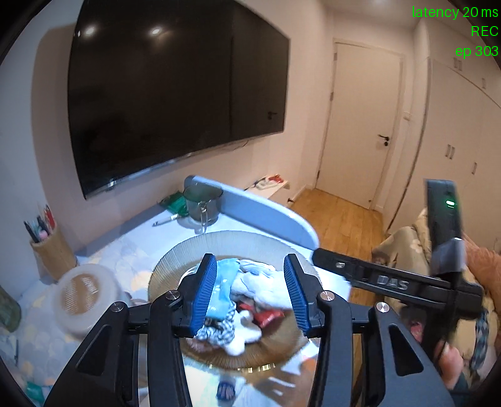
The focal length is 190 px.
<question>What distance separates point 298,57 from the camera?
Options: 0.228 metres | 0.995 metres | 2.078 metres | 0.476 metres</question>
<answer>0.995 metres</answer>
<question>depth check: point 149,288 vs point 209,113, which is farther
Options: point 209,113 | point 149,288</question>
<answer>point 209,113</answer>
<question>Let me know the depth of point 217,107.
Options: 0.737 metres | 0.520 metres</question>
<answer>0.520 metres</answer>
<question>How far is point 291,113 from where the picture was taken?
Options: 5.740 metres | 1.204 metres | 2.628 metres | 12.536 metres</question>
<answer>1.204 metres</answer>
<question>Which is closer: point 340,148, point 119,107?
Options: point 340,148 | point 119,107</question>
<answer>point 119,107</answer>
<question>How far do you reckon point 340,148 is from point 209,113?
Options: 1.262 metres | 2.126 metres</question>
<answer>2.126 metres</answer>
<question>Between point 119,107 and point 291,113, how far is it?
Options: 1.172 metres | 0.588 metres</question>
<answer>1.172 metres</answer>
